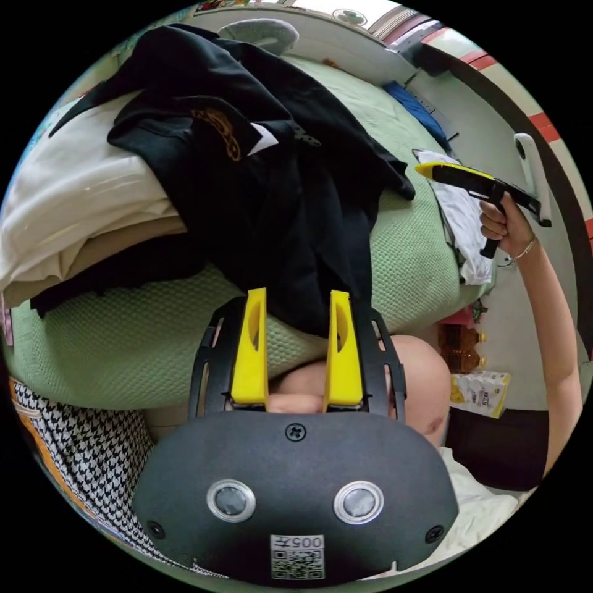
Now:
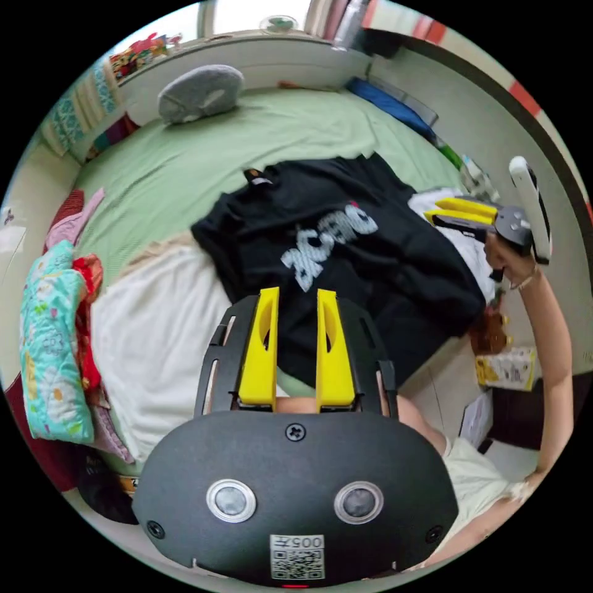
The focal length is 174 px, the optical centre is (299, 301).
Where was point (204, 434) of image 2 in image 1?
on the gripper
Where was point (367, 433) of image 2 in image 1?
on the gripper
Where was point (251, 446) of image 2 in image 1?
on the gripper
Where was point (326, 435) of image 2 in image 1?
on the gripper
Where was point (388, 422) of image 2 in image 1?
on the gripper
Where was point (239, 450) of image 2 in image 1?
on the gripper
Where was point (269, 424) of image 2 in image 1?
on the gripper
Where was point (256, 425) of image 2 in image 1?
on the gripper
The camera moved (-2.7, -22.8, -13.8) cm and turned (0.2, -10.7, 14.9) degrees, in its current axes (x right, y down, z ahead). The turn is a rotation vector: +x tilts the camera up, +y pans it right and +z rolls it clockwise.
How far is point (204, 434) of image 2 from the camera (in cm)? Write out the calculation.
Same point in image 1: it moves with the camera, so can't triangulate
Depth by eye ≈ 4.3 cm
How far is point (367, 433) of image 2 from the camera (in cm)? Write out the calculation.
Same point in image 1: it moves with the camera, so can't triangulate
Depth by eye ≈ 4.5 cm
